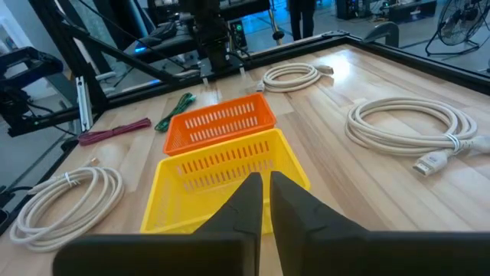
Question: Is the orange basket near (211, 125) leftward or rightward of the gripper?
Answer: Left

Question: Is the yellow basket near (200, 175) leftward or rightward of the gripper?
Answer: Left

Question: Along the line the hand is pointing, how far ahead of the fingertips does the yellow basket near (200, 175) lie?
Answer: 18.3cm

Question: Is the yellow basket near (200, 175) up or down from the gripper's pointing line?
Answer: Down

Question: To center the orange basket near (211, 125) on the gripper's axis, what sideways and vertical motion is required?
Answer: Left 6.4cm / down 6.8cm

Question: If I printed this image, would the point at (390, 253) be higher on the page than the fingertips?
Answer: No

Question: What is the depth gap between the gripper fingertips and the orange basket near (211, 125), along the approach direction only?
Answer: 30.4cm

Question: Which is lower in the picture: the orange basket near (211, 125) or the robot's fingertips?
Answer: The robot's fingertips

